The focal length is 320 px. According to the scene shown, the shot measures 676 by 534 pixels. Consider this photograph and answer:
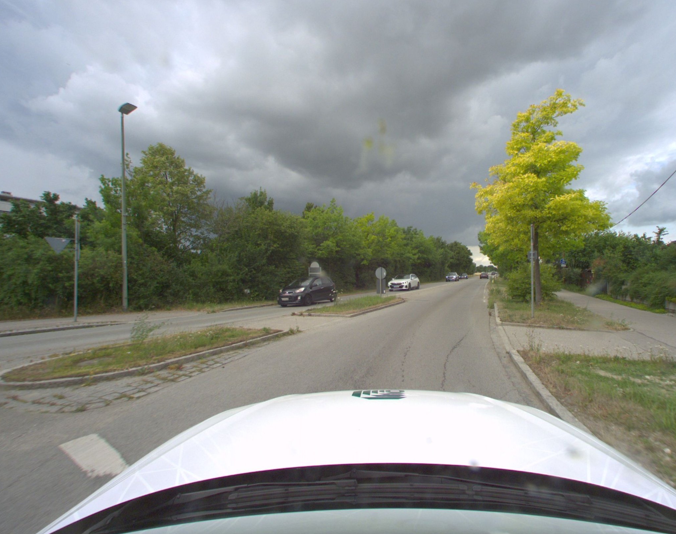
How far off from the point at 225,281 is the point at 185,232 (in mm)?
7700

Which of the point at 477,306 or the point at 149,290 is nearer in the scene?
the point at 477,306

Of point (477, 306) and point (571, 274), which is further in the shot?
point (571, 274)

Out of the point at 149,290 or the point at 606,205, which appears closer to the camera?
the point at 606,205

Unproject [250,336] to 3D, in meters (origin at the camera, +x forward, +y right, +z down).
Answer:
(7.03, -1.81, 1.45)

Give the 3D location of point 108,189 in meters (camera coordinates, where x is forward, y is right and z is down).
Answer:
(15.06, -9.76, -3.30)

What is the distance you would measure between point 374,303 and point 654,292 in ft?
41.8

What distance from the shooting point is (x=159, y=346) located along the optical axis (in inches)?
243

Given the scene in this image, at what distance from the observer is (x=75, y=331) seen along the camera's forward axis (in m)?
9.62

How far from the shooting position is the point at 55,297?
13.3 m

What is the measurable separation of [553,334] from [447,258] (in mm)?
58781

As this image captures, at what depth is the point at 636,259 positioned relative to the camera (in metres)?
16.5

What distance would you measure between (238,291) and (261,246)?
10.3ft

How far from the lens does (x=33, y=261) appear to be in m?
12.8

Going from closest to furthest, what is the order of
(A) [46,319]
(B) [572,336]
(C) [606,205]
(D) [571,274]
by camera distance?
(B) [572,336] < (C) [606,205] < (A) [46,319] < (D) [571,274]

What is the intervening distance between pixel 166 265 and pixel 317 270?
34.2 feet

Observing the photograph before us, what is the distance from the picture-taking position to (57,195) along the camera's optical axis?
54.3ft

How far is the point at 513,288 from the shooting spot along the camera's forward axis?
1372 cm

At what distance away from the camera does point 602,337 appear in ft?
20.4

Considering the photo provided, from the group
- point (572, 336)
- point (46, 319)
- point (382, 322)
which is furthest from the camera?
point (46, 319)

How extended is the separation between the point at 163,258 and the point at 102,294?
276 centimetres

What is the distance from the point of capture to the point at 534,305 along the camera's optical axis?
1086cm

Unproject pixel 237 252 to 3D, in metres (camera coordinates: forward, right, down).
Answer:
(17.58, -5.18, -0.74)
